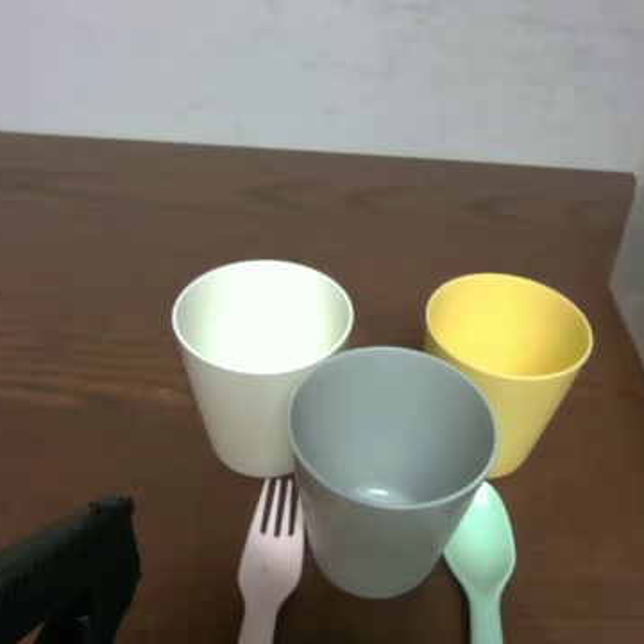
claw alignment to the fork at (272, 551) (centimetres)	6 left, 13 down
